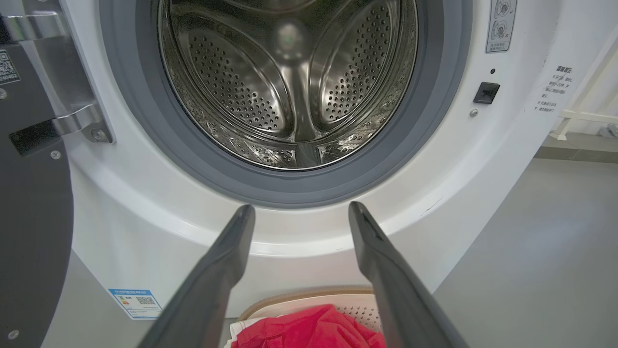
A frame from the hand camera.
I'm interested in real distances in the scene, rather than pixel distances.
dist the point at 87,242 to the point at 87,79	8.0 inches
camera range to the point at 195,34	15.6 inches
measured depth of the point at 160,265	12.3 inches
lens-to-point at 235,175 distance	10.8 inches
